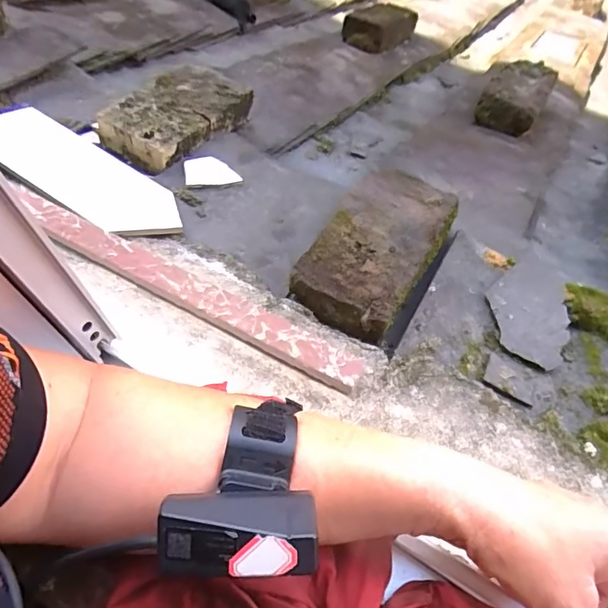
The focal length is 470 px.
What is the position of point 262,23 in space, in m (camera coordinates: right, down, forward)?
(-0.115, -0.776, 1.298)

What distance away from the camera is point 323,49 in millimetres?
1065

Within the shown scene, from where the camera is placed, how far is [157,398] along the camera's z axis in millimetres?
256

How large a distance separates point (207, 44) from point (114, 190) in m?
0.649

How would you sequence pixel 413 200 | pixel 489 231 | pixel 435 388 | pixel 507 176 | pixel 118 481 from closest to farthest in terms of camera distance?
pixel 118 481 → pixel 435 388 → pixel 413 200 → pixel 489 231 → pixel 507 176

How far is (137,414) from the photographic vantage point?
9.66 inches

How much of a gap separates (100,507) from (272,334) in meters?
0.227

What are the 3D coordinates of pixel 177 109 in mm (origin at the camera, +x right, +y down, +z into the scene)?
(-177, -272, 656)

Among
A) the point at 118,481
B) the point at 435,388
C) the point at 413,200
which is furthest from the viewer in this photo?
the point at 413,200

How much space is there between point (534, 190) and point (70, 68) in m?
0.781

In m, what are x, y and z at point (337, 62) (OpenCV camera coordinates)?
(0.075, -0.540, 1.048)

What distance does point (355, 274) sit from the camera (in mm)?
475

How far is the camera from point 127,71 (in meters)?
0.903

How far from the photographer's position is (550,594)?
225 millimetres

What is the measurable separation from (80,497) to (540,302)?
0.478 m

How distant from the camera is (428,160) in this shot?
0.771m

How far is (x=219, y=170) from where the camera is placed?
64.3 centimetres

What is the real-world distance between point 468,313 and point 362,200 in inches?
7.04

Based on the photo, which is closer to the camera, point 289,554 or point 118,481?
point 289,554

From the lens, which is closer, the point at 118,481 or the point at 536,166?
the point at 118,481

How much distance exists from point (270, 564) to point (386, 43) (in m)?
1.248

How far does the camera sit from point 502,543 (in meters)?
0.226

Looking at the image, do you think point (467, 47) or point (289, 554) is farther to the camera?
point (467, 47)
